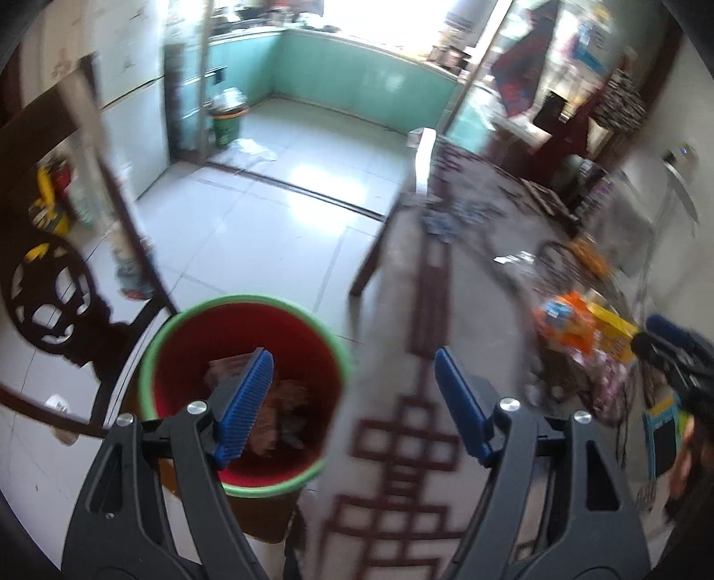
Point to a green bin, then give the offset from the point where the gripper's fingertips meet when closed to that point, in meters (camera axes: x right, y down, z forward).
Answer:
[228, 125], offset (-0.804, -1.012, 1.276)

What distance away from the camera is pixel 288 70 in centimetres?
200.6

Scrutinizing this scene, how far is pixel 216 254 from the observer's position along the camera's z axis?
1100mm

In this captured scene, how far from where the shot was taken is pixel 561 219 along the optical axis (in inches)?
22.86

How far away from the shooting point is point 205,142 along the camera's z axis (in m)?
1.313

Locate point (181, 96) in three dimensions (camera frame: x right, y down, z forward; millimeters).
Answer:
(-980, -1036, 1052)

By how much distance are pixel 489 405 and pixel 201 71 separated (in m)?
1.619

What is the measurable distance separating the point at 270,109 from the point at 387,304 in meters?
2.460

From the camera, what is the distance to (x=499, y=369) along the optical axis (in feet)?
0.898

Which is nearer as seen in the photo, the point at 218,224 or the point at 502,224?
the point at 502,224

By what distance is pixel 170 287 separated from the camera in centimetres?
94.7

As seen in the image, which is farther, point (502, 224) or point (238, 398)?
point (502, 224)

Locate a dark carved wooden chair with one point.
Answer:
[49,286]

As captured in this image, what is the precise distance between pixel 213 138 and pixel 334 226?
105.7 cm

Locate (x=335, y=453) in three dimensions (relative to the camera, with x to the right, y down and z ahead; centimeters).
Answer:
(-1.6, 14.8, 20.0)

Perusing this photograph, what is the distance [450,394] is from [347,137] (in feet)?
7.451

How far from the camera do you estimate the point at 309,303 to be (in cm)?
110.1

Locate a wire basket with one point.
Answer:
[576, 263]

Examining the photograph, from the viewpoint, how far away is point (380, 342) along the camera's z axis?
0.267m

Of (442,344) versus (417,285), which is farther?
(417,285)
